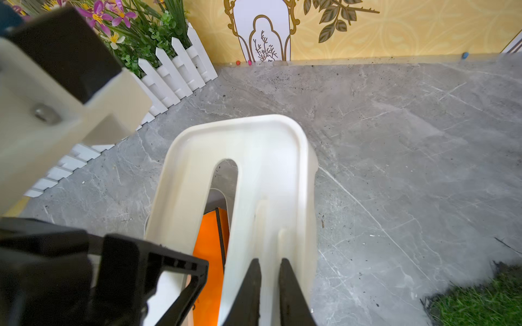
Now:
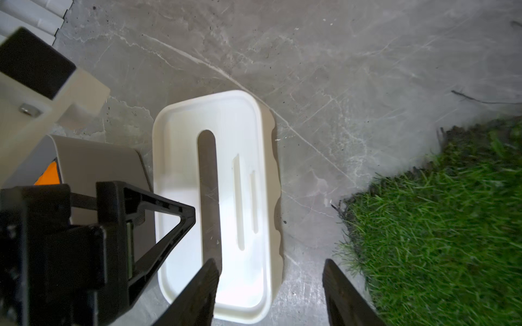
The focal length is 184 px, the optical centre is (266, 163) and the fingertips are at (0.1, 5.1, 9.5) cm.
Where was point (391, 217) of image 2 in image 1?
[469, 319]
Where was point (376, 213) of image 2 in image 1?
[457, 313]
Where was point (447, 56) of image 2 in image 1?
[488, 215]
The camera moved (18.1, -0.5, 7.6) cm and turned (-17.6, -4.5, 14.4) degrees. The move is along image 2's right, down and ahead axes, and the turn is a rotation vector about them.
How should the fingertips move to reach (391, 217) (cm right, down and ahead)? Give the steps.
Match in image 1: (469, 319)
Lens distortion: small
With the camera's turn undone = (469, 319) rotated by (17.6, 4.5, -14.4) degrees = (493, 200)
Shift in x = 493 - 391 = 102 px
Pixels from centre = 493 - 266 = 227 px
Depth = (focal length · move right - pixels from centre · move ahead) / shift = (184 · 18.1 - 227 · 7.6) / 102 = (3330.4 - 1725.2) / 102 = 1605.2 / 102 = 15.7 cm
Right of the camera ≈ 10.7 cm
Down from the camera ≈ 4.3 cm
Offset = (right, down, depth) - fingertips = (10.7, 4.3, 15.7) - (0.1, 5.1, 9.5) = (10.6, -0.8, 6.2) cm
If I closed now, would that point be between the fingertips? no
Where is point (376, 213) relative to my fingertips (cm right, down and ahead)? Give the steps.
Match in image 1: (457, 313)
Lens distortion: small
With the camera's turn undone = (457, 313) rotated by (17.6, 4.5, -14.4) degrees = (481, 198)
Shift in x = 481 - 376 = 105 px
Pixels from centre = 481 - 266 = 215 px
Depth = (focal length · move right - pixels from centre · move ahead) / shift = (184 · 18.1 - 215 · 7.6) / 105 = (3330.4 - 1634) / 105 = 1696.4 / 105 = 16.2 cm
Right of the camera ≈ 9.7 cm
Down from the camera ≈ 4.1 cm
Offset = (right, down, depth) - fingertips = (9.7, 4.1, 16.2) - (0.1, 5.1, 9.5) = (9.6, -1.0, 6.7) cm
If I closed now, would that point be between the fingertips? no
